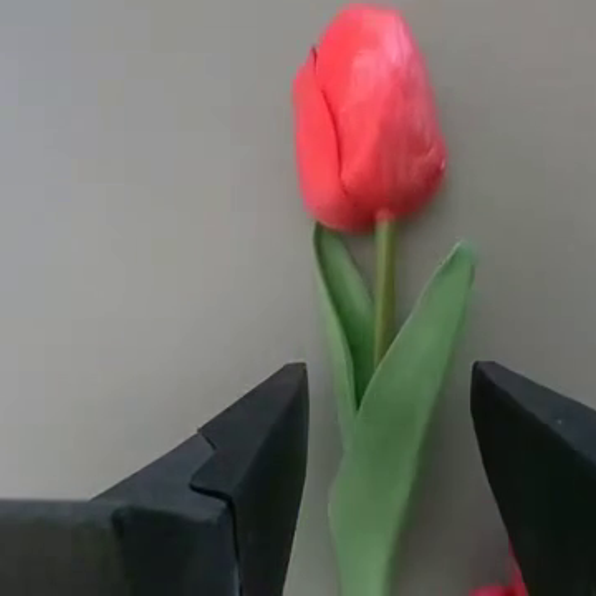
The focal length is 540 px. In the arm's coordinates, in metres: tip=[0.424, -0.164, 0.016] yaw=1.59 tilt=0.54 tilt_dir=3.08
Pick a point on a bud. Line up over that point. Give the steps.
Bud: at (370, 115)
Where the gripper would land: (387, 397)
Gap right in the image ≈ -0.005 m
Gap up in the image ≈ 0.056 m
Image right, in the arm's axes = (cos(yaw), sin(yaw)) = (cos(1.59), sin(1.59)) = (-0.019, 1.000)
Image up, in the arm's axes = (-sin(yaw), cos(yaw)) = (-1.000, -0.019)
Move = gap right × image right + gap up × image up = -0.005 × (-0.019, 1.000) + 0.056 × (-1.000, -0.019) = (-0.056, -0.006) m
Goal = tip + move = (0.424, -0.164) + (-0.056, -0.006) = (0.368, -0.170) m
Length of the move = √((-0.056)² + (-0.006)²) = 0.056 m
Lined up already (within 0.02 m)? 0.056 ≥ 0.02, so no
